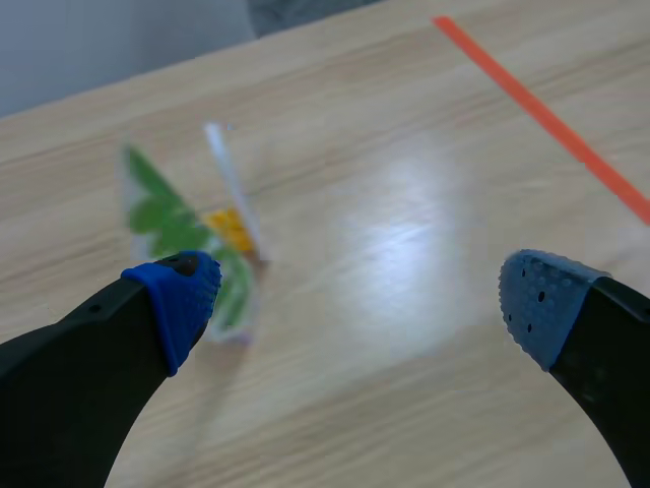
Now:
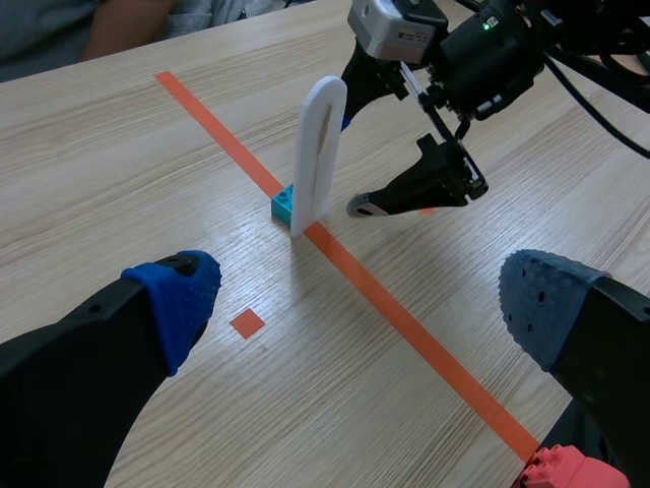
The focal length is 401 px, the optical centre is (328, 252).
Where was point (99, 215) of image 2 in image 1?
[394, 150]
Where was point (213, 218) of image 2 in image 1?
[509, 166]
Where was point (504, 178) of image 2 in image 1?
out of view
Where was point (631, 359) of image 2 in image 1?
on the gripper
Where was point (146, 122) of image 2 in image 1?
[430, 64]
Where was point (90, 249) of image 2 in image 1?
[390, 182]
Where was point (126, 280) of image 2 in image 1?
on the gripper
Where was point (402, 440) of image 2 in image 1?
out of view
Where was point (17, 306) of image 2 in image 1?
[331, 225]
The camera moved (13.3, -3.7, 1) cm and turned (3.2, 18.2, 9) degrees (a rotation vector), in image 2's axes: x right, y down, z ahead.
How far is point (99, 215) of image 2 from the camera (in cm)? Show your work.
In image 1: (394, 150)
Lens distortion: small
With the camera's turn undone = (394, 150) rotated by (-3.2, -18.2, -9) degrees = (251, 174)
Shift in x = 251 - 99 = 152 px
Pixels from centre = 251 - 328 = -77 px
Depth = (focal length * move right - pixels from centre * move ahead) / shift = (401 * 13.3 - (-77) * 1) / 152 = (5333.3 - (-77)) / 152 = 5410.3 / 152 = 35.6 cm
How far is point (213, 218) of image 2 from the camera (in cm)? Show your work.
In image 1: (509, 166)
Lens distortion: small
With the camera's turn undone = (509, 166) rotated by (-3.2, -18.2, -9) degrees = (358, 180)
Shift in x = 358 - 213 = 145 px
Pixels from centre = 358 - 328 = 30 px
Depth = (focal length * move right - pixels from centre * move ahead) / shift = (401 * 13.3 - 30 * 1) / 145 = (5333.3 - 30) / 145 = 5303.3 / 145 = 36.6 cm
